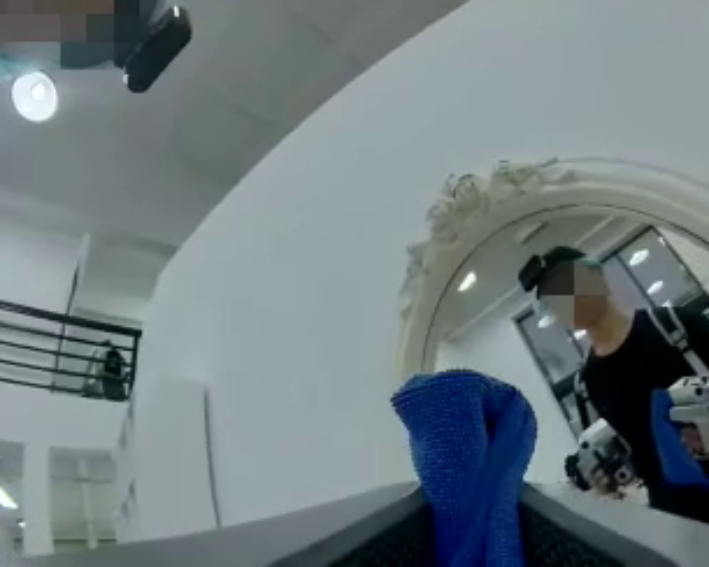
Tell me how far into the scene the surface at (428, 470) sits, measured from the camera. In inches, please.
3.6 in
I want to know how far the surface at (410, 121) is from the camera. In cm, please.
70.4 cm
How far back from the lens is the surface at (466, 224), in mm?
451 mm
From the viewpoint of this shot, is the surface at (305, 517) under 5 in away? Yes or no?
Yes
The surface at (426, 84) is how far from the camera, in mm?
711 mm
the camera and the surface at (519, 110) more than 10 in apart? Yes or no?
Yes
